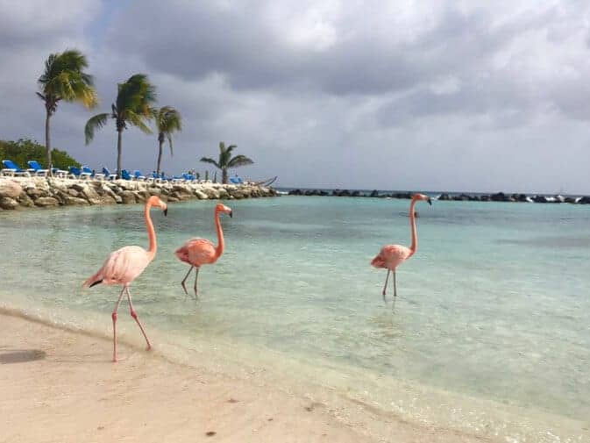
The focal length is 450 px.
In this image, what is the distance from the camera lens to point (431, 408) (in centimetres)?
401

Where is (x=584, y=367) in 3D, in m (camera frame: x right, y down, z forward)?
(3.36, 1.69, 5.24)

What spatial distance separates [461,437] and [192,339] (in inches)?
132

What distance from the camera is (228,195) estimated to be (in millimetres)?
56101

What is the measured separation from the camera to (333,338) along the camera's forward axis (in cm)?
593

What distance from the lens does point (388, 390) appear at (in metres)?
4.33

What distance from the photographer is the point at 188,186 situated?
4708cm

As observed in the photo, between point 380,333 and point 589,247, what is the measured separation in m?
15.2

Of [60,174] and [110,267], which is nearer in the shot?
[110,267]

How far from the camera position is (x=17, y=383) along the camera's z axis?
3928mm

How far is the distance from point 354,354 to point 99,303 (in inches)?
168

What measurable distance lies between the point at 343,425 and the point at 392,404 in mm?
677

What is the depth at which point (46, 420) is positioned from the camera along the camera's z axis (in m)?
3.32

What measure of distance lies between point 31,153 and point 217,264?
41164 mm

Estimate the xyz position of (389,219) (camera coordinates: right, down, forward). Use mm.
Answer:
(6743, -121, 32047)

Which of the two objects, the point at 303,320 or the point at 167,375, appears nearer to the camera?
the point at 167,375

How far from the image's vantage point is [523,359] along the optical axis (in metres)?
5.45

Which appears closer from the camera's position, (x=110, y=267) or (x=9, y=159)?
(x=110, y=267)

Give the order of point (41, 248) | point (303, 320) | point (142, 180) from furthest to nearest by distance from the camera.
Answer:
point (142, 180) → point (41, 248) → point (303, 320)

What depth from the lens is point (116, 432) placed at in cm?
320

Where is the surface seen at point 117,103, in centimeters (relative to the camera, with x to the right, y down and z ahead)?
(-1525, -1011, 3858)

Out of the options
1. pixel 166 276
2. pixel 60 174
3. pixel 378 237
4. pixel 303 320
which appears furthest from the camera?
pixel 60 174

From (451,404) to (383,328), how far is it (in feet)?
7.72
